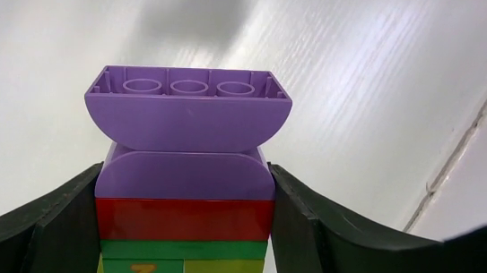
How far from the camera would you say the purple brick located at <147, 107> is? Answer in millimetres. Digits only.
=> 107
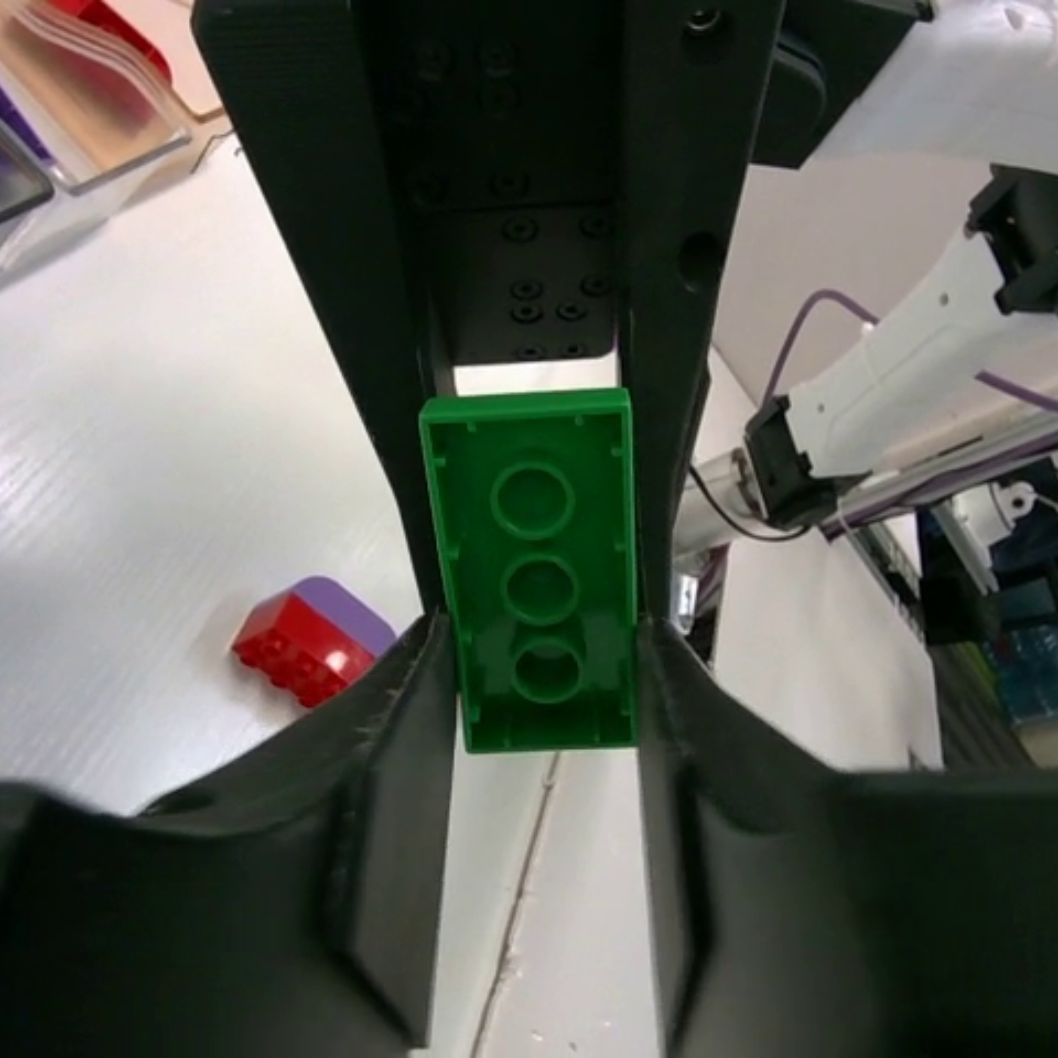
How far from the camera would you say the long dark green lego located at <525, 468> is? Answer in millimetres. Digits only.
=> 134
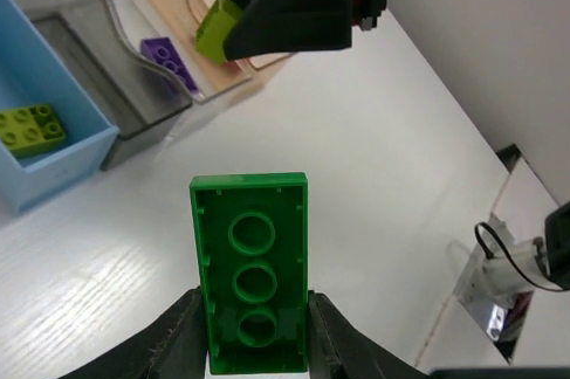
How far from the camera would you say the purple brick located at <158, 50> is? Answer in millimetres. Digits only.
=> 444
